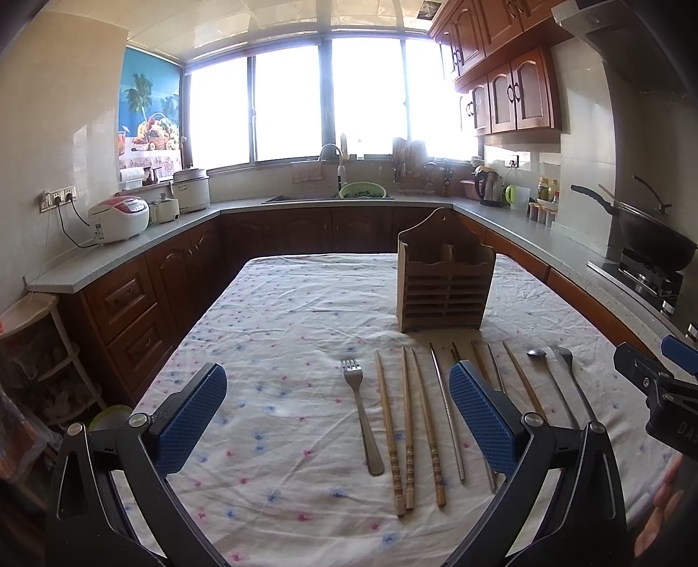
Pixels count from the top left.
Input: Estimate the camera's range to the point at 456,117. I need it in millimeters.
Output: Approximately 1691 millimeters
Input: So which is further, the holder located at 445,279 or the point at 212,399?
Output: The holder located at 445,279
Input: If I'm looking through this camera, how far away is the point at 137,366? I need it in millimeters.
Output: Approximately 849 millimeters
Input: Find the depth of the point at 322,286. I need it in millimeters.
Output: Approximately 583 millimeters
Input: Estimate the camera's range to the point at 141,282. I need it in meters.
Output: Approximately 0.910 meters
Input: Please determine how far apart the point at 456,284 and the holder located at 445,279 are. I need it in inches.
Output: Approximately 0.7 inches
